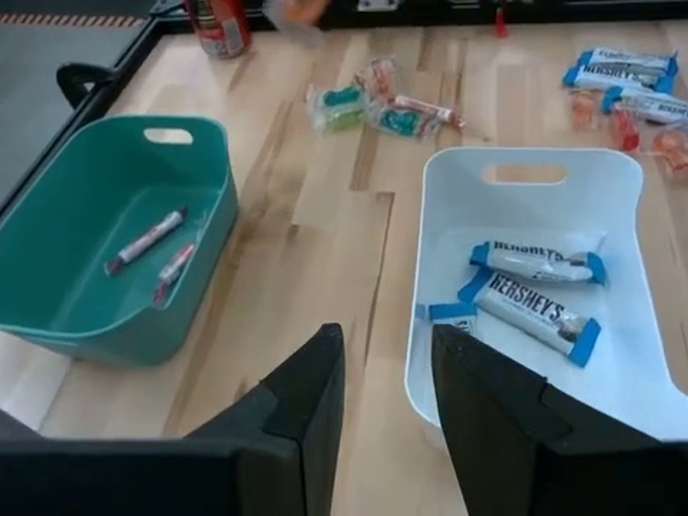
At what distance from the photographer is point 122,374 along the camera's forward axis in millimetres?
346

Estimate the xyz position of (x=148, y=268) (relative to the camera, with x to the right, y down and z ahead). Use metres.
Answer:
(-0.168, 0.009, 0.398)

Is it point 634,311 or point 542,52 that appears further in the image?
point 542,52

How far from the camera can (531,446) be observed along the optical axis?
60mm

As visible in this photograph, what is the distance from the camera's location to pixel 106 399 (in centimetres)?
33.6

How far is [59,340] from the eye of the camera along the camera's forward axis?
28.7 cm

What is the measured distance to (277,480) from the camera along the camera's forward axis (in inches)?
1.79

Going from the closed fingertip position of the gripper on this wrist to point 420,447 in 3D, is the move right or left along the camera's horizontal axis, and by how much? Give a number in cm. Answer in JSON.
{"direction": "right", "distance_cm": 3.7}

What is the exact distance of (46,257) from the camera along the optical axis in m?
0.372

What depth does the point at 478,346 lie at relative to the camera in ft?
0.298

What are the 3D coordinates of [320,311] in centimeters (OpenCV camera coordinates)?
(-1.8, 4.1, 35.5)

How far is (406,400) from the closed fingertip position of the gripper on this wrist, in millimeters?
212

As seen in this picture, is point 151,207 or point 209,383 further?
point 151,207

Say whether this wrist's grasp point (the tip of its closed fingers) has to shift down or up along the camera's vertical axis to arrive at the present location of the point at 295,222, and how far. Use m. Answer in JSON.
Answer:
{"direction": "up", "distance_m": 0.051}

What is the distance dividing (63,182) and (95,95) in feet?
0.724

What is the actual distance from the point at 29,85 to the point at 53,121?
0.440 m

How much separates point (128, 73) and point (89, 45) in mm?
2471

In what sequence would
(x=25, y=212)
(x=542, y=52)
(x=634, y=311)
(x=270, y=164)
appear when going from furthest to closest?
1. (x=542, y=52)
2. (x=270, y=164)
3. (x=25, y=212)
4. (x=634, y=311)

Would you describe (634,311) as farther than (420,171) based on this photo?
No

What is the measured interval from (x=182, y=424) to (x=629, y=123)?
440 mm

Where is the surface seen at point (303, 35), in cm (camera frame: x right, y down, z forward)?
(-5.3, -28.7, 59.8)

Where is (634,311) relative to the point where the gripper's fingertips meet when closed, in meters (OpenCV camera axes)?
(0.167, 0.013, 0.172)

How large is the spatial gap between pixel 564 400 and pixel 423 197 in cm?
24.2

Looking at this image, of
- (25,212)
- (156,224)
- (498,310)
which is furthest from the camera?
(156,224)

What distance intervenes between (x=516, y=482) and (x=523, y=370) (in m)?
0.020

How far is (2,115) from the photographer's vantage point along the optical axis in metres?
2.273

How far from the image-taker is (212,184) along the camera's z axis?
0.436 metres
